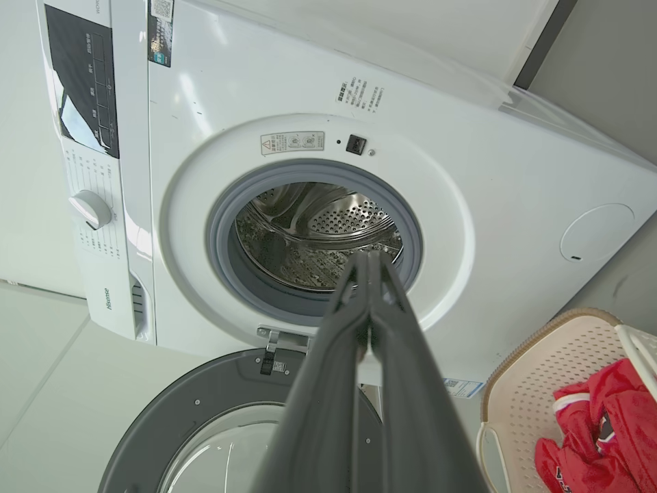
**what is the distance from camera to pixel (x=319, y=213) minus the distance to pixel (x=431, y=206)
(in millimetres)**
roughly 466 mm

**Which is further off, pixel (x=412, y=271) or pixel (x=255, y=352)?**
pixel (x=255, y=352)

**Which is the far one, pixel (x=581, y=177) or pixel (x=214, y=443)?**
pixel (x=214, y=443)

